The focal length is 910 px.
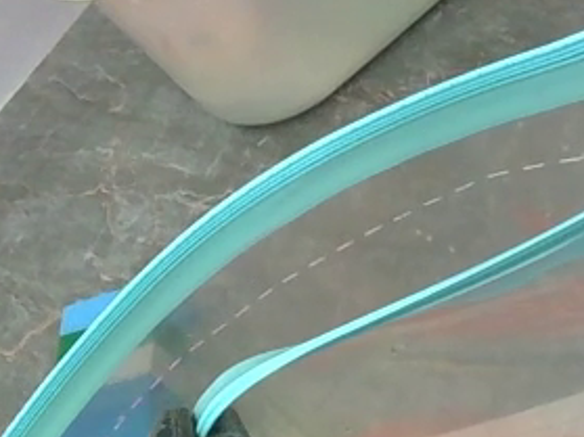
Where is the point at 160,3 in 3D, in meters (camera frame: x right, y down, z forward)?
(-0.063, -0.100, 0.435)

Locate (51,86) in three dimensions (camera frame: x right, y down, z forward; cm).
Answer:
(-18.2, -9.8, 68.1)

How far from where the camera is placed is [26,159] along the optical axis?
0.645 m

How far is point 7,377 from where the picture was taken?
52.9cm

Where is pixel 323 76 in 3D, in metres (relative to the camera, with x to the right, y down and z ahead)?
(0.016, -0.076, 0.507)

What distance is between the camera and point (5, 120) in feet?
2.263

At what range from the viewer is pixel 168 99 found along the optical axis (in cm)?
60.4

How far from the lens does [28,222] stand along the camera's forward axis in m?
0.602

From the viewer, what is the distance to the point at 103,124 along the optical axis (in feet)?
2.044

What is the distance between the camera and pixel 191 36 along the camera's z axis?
0.460 m

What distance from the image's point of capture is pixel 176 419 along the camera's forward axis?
13.4 centimetres

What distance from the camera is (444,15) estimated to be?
20.56 inches
